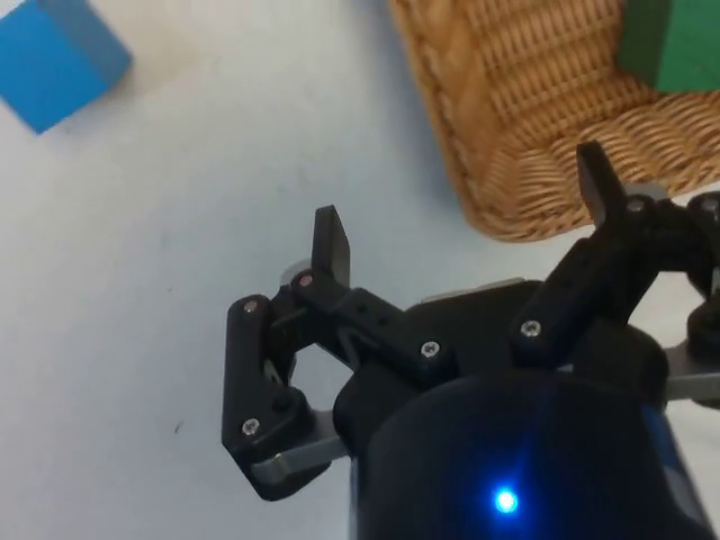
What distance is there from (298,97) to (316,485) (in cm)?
34.2

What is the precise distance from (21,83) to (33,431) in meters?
0.31

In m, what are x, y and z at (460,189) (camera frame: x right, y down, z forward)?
(0.051, -0.048, 0.353)

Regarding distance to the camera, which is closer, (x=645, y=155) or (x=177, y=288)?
(x=645, y=155)

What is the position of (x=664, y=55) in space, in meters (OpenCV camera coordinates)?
(0.137, -0.103, 0.313)

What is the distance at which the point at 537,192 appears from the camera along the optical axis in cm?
38.1

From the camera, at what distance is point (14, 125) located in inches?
15.36

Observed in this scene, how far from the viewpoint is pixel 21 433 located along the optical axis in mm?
536

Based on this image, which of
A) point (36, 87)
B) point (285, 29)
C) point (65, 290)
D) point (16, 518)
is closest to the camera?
point (36, 87)

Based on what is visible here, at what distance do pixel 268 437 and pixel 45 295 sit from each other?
0.37 meters

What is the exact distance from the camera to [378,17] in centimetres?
36.2

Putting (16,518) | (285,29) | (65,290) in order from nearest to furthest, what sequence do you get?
(285,29), (65,290), (16,518)

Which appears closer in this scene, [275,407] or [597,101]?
[275,407]

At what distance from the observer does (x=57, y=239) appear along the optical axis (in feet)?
1.43

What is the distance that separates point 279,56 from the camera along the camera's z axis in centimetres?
37.2

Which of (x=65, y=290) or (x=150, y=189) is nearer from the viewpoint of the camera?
(x=150, y=189)

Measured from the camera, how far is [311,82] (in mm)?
381

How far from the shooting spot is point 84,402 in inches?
20.42

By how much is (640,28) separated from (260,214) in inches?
9.21

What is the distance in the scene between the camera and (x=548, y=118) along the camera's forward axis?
1.260ft

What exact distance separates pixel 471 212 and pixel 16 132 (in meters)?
0.26

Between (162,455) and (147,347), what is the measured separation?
0.379 feet

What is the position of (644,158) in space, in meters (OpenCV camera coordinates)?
(0.152, -0.067, 0.373)
